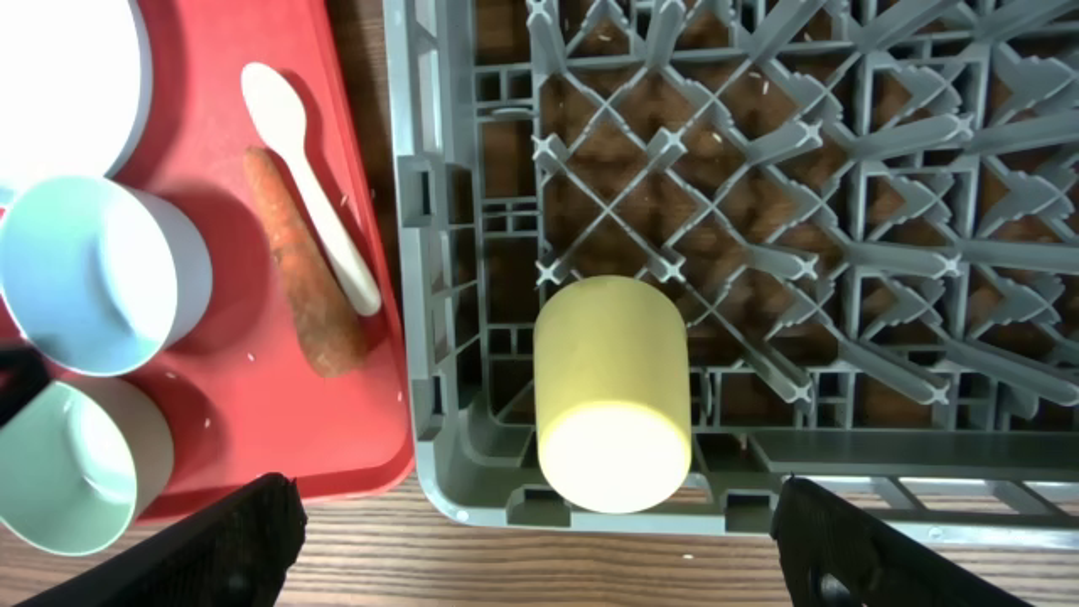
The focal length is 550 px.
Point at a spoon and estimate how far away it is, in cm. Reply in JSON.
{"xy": [275, 107], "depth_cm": 31.8}
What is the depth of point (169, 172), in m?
0.344
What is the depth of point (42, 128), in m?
0.348
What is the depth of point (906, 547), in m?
0.067
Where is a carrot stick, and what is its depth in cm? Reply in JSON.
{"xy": [324, 317], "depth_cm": 30.8}
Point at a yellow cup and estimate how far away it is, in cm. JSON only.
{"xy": [612, 353], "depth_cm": 20.4}
